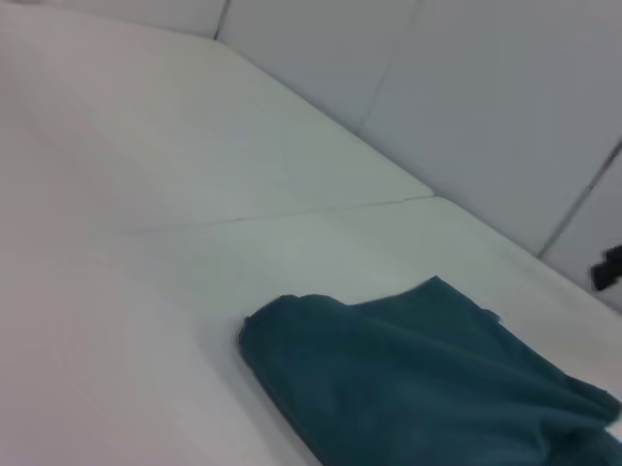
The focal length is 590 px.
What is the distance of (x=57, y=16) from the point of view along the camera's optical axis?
89.6cm

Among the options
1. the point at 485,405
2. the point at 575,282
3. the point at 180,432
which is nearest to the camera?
the point at 180,432

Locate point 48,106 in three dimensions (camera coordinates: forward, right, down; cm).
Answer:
(62.6, -26.8, -13.7)

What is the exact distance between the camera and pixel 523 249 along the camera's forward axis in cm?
87.6

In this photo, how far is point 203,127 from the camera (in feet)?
2.511

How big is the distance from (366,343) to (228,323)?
0.399 ft

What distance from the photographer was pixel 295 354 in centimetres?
43.6

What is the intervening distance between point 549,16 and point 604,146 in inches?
7.58

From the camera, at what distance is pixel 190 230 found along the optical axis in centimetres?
52.9

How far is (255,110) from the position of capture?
91.9cm

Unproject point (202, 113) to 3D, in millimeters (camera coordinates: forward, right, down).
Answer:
(811, -139, -169)

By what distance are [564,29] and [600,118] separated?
130 millimetres

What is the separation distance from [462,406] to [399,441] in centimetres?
8.7

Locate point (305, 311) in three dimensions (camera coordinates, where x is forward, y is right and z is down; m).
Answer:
(0.490, 0.001, 0.062)

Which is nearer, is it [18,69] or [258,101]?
[18,69]

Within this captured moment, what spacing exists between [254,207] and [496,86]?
1.494ft

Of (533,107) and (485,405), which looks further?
(533,107)

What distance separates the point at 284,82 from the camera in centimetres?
112.7

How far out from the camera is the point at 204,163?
668 mm

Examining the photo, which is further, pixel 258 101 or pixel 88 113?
pixel 258 101

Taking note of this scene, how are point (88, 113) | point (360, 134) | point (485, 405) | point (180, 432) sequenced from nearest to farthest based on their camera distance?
point (180, 432), point (485, 405), point (88, 113), point (360, 134)

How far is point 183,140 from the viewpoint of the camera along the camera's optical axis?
0.698 m

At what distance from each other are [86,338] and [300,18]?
0.847 meters
